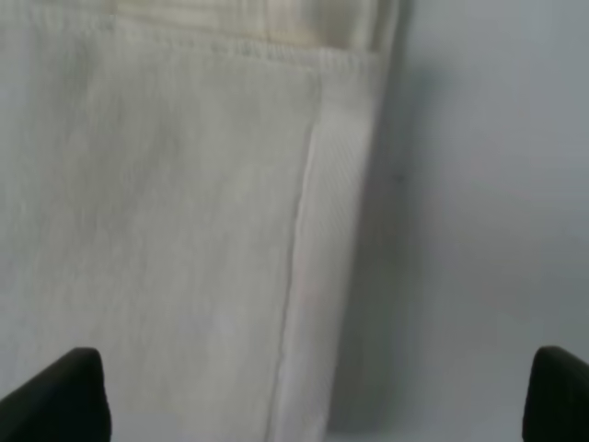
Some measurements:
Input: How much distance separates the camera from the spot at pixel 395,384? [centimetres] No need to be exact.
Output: 21 centimetres
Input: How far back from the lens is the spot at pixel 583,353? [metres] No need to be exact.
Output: 0.21 metres
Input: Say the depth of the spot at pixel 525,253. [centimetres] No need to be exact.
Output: 20 centimetres
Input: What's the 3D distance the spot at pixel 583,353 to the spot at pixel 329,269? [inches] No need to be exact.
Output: 4 inches
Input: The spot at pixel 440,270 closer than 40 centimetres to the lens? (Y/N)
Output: Y
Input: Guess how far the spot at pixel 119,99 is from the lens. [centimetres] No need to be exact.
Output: 18 centimetres
